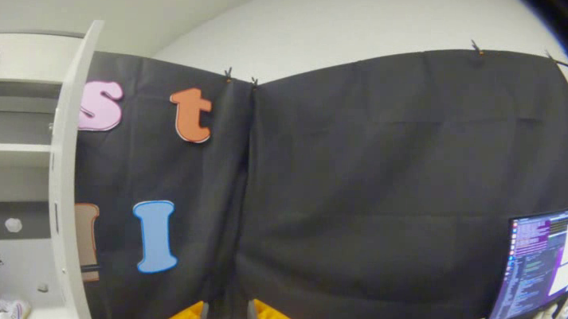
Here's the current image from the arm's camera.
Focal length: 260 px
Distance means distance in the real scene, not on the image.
pixel <203, 90> to pixel <217, 296> straight line: 1110 millimetres.
camera-to-pixel <323, 206> distance: 974 millimetres.
pixel <241, 138> to pixel <104, 167> depth separation: 461 millimetres.
depth at pixel <217, 296>: 971 millimetres.
